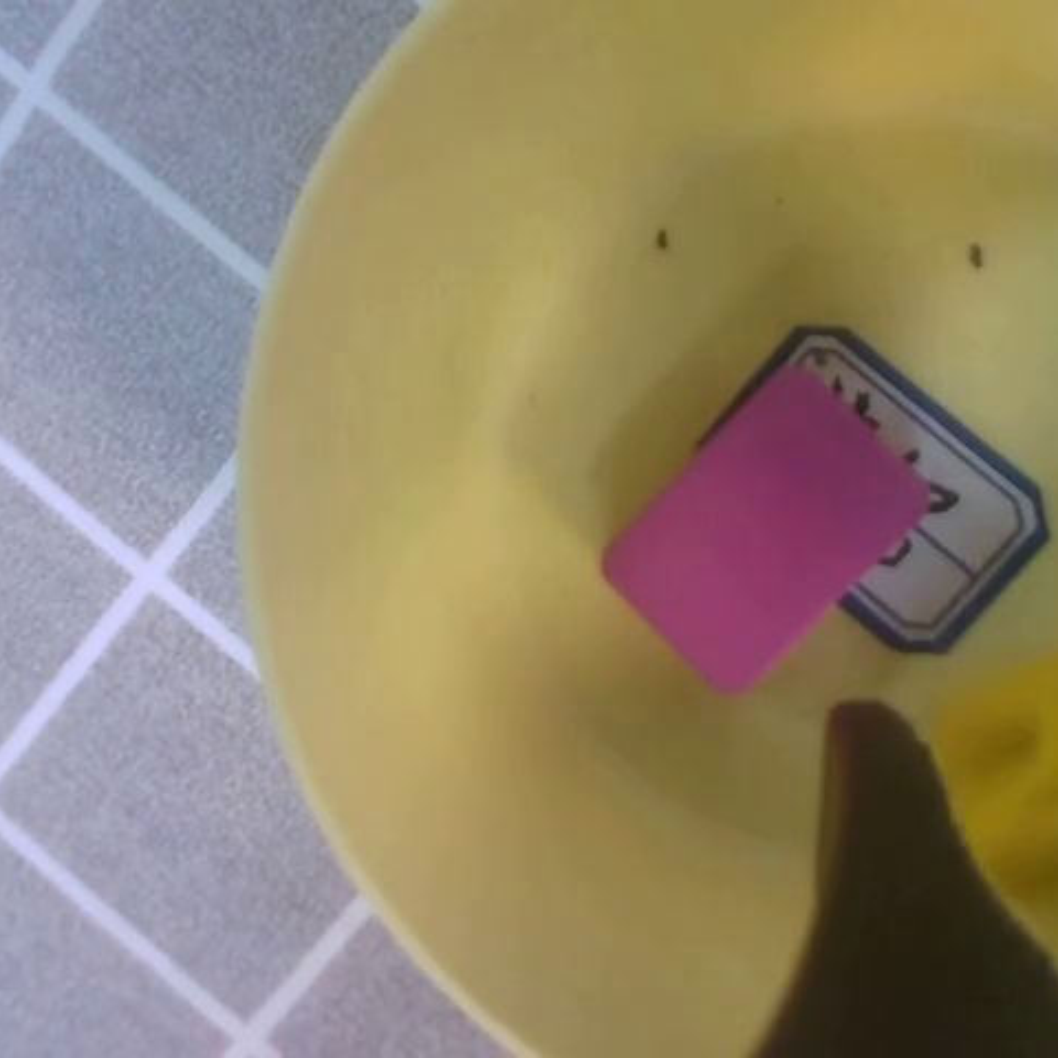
Operator: Quick one: is the pink block under 9 mm wide? (yes/no)
Robot: No.
Operator: Please tell me how long the pink block is. Use millimeters.
Robot: 32 mm.
Operator: What depth would a depth sensor at the camera report for the pink block? Use millimeters.
Robot: 147 mm.
